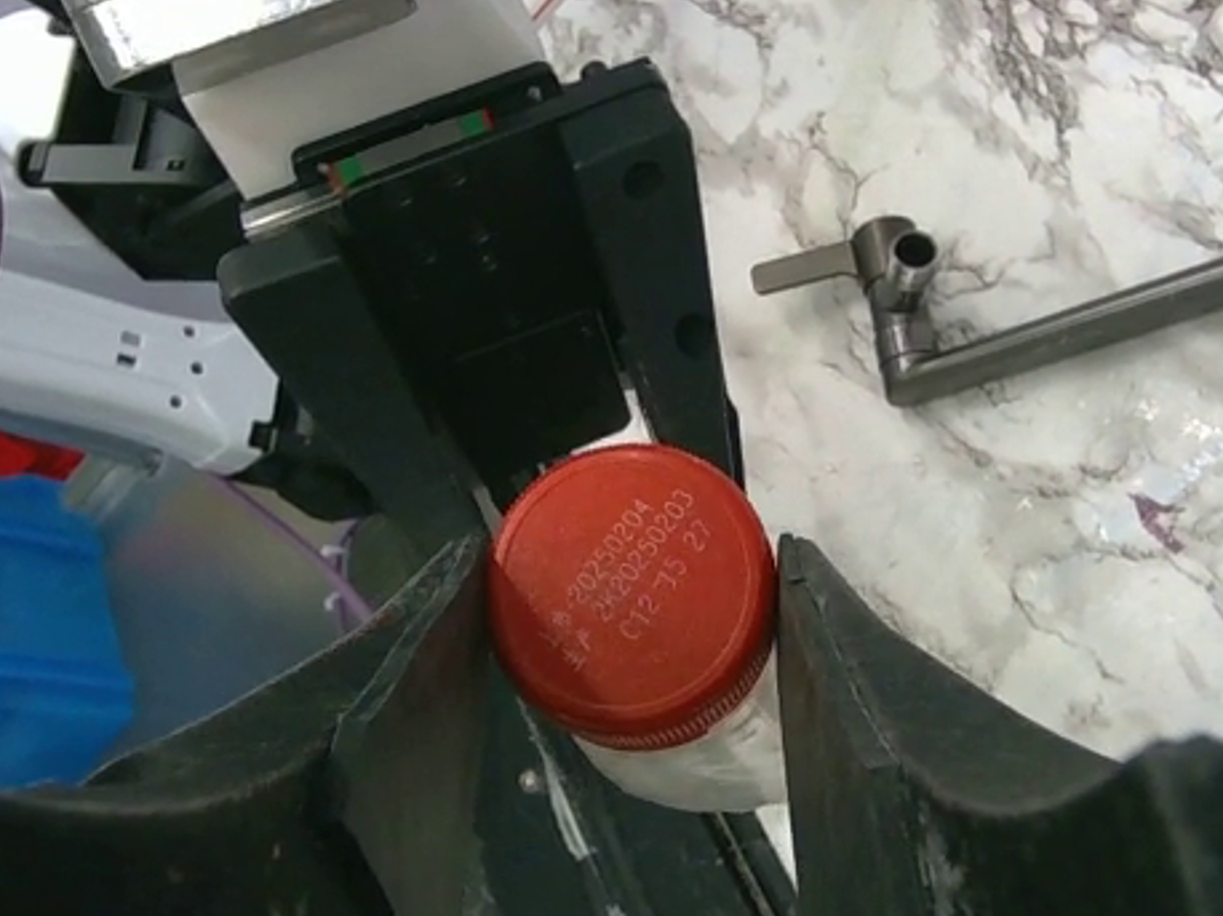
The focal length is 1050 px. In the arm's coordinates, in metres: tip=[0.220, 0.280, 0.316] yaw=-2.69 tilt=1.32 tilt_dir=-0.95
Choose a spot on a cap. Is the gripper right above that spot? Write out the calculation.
Cap: at (636, 591)
Where the gripper would land: (642, 561)
Offset right in the picture ~ 0.006 m
Offset up in the picture ~ -0.008 m
Picture right, in the arm's axes = (cos(yaw), sin(yaw)) = (cos(-2.69), sin(-2.69)) = (-0.900, -0.436)
Picture up, in the arm's axes = (-sin(yaw), cos(yaw)) = (0.436, -0.900)
Move = offset right * picture right + offset up * picture up = 0.006 * (-0.900, -0.436) + (-0.008) * (0.436, -0.900) = (-0.009, 0.005) m
Target = tip + move = (0.220, 0.280) + (-0.009, 0.005) = (0.211, 0.285) m
Distance to move = sqrt((-0.009)**2 + 0.005**2) = 0.010 m
Lined up (within 0.02 m)? 0.010 < 0.02, so yes
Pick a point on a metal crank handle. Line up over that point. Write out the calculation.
Metal crank handle: at (1104, 311)
Where the gripper would land: (642, 561)
Offset right in the picture ~ 0.022 m
Offset up in the picture ~ 0.157 m
Picture right, in the arm's axes = (cos(yaw), sin(yaw)) = (cos(-2.69), sin(-2.69)) = (-0.900, -0.436)
Picture up, in the arm's axes = (-sin(yaw), cos(yaw)) = (0.436, -0.900)
Move = offset right * picture right + offset up * picture up = 0.022 * (-0.900, -0.436) + 0.157 * (0.436, -0.900) = (0.049, -0.151) m
Target = tip + move = (0.220, 0.280) + (0.049, -0.151) = (0.269, 0.129) m
Distance to move = sqrt(0.049**2 + (-0.151)**2) = 0.159 m
Lined up to begin with (within 0.02 m)? 0.159 >= 0.02, so no
